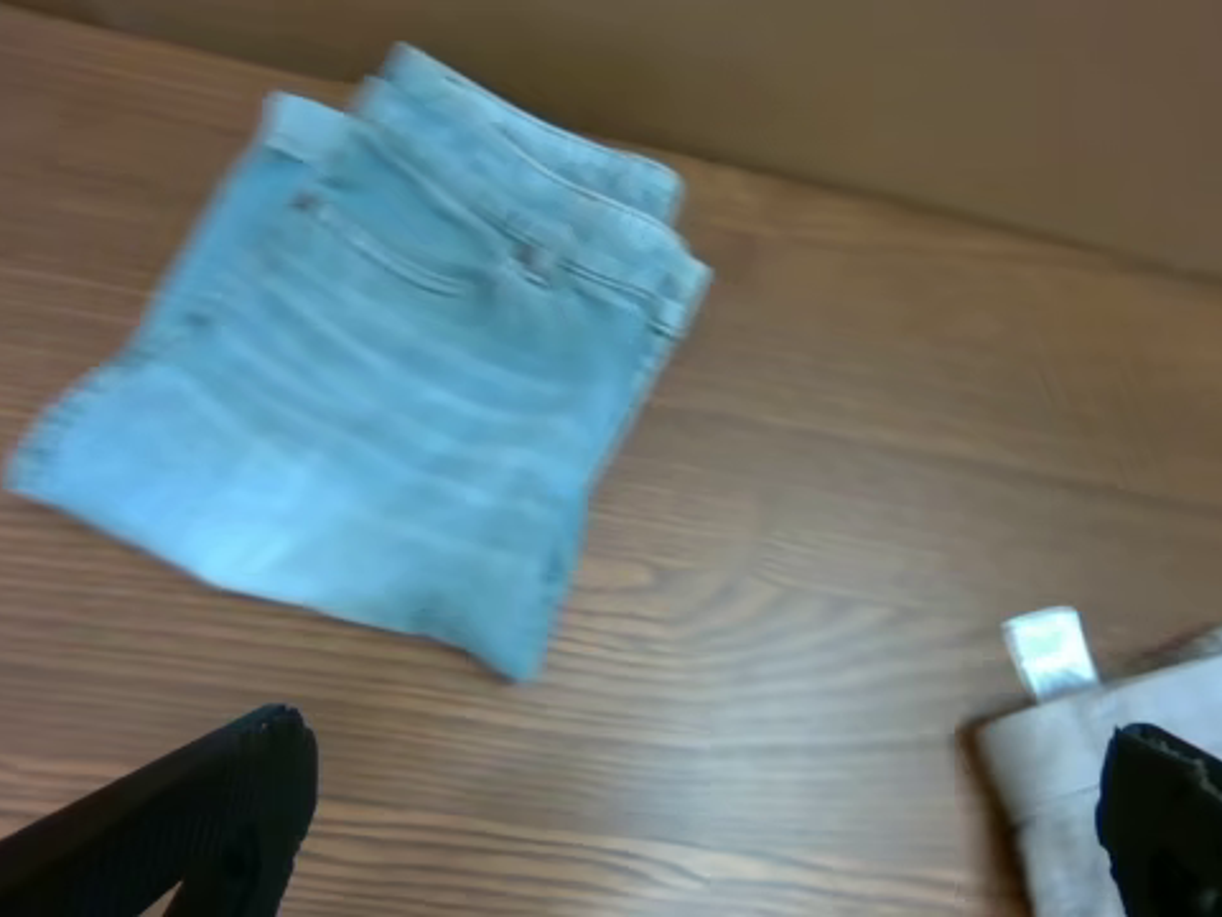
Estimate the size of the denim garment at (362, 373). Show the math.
True size ≈ 25.8 cm
Endpoints: (260, 594), (491, 97)
Size in the image = √((491 - 260)² + (594 - 97)²) = 548 px
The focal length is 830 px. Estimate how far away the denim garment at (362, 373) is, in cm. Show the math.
Depth = focal length × true size / size in the image = 830 × 25.8 / 548 = 39.1 cm
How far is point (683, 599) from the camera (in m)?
0.406
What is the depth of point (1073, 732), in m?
0.412
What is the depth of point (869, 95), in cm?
43.5
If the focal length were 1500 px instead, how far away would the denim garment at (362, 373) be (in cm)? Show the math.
Depth = focal length × true size / size in the image = 1500 × 25.8 / 548 = 70.6 cm
